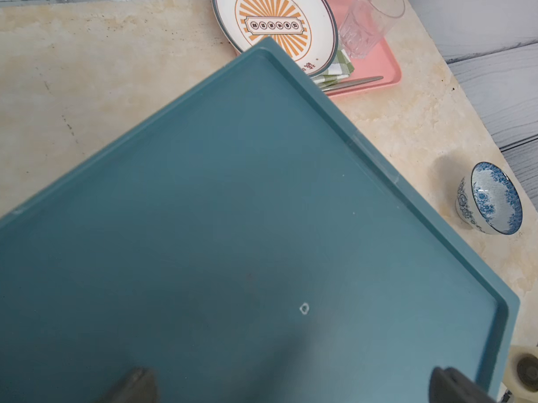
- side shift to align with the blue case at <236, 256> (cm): left 1.9
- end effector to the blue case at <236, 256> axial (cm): 3.9
